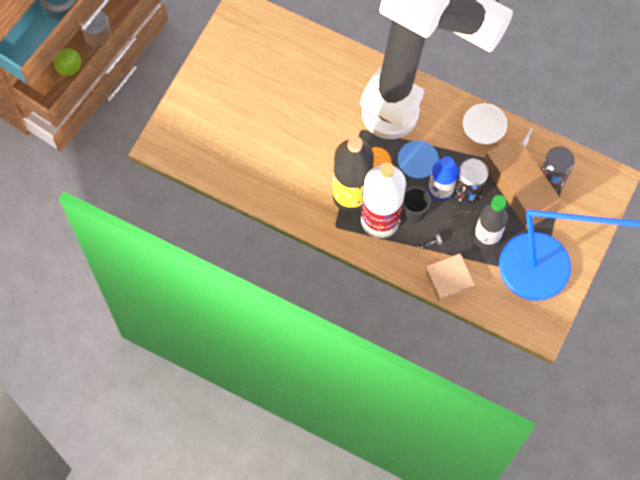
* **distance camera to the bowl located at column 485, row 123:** 3.43 meters
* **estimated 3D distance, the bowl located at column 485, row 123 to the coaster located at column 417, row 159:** 0.19 meters
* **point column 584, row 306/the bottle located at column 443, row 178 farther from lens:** Point column 584, row 306
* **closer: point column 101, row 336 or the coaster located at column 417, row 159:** The coaster located at column 417, row 159
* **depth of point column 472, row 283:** 3.27 meters
